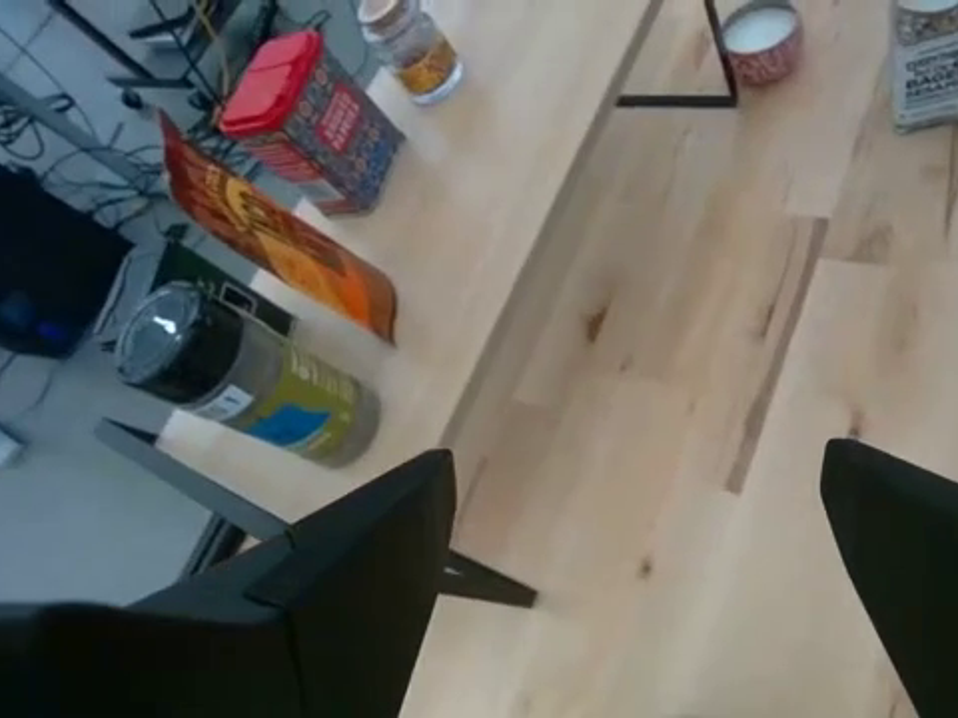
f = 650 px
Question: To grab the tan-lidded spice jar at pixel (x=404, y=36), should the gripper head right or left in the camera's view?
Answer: Left

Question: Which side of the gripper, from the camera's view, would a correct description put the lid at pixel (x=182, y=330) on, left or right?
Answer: Left

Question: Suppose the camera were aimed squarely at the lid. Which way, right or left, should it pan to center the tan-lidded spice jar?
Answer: Right

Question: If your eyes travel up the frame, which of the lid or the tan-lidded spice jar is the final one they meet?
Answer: The tan-lidded spice jar

